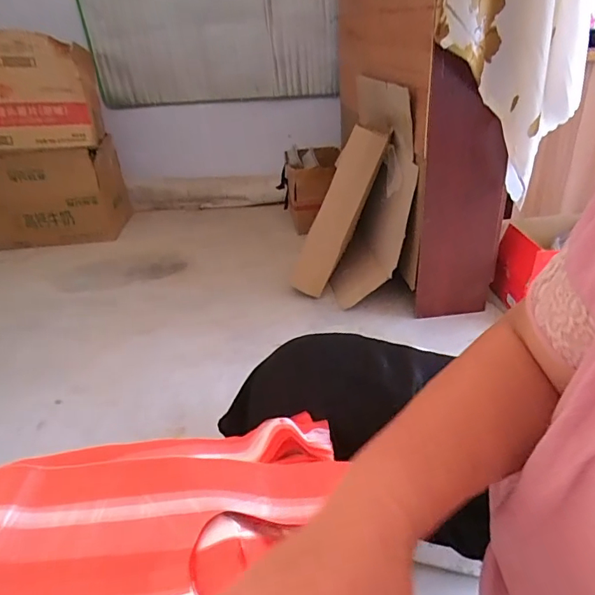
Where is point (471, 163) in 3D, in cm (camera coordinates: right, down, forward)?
(50.3, -38.7, 127.4)

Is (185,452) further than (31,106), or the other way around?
(31,106)

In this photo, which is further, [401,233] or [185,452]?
[401,233]

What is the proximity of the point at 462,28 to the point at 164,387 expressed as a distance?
114.3cm

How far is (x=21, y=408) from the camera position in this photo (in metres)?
1.244

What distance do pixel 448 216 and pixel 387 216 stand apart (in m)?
0.191

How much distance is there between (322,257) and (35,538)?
4.863 feet

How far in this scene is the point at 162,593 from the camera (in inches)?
12.86

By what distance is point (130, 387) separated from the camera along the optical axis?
124.7cm

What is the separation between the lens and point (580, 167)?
1409mm

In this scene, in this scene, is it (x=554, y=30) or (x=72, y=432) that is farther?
(x=72, y=432)

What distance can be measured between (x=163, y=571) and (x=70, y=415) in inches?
39.66

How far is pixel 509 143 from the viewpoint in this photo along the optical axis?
1.099 meters

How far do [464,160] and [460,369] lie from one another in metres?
1.051

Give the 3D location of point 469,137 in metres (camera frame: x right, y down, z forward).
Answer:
(0.475, -0.440, 1.215)

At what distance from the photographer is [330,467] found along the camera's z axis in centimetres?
40.5

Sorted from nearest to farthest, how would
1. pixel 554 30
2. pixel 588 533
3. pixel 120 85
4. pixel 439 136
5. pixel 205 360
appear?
pixel 588 533, pixel 554 30, pixel 439 136, pixel 205 360, pixel 120 85

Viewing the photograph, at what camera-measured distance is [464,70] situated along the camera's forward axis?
104.9cm

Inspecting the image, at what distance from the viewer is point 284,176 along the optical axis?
2.145 metres

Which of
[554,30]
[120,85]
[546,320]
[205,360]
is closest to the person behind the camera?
[546,320]

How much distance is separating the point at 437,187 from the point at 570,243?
3.424ft

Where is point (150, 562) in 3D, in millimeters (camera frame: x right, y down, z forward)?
(-106, 191, 345)

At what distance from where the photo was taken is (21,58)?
6.002ft
